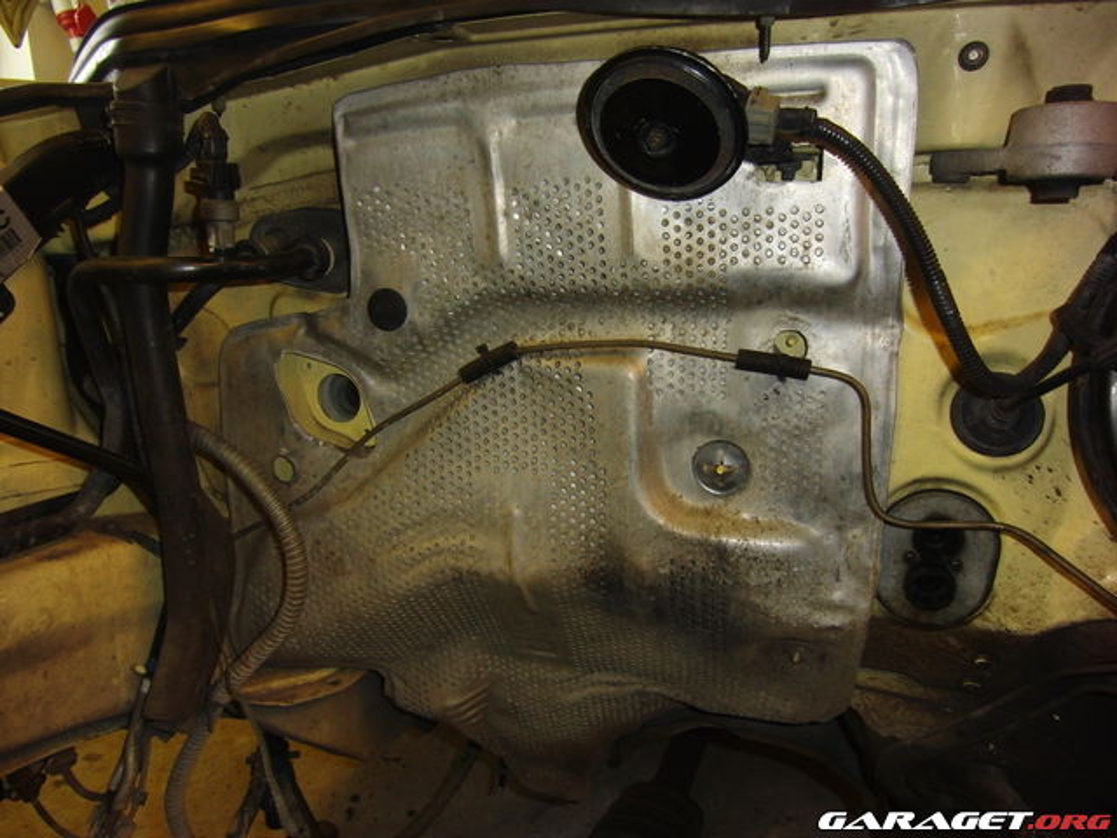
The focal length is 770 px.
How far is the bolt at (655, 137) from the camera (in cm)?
47.0
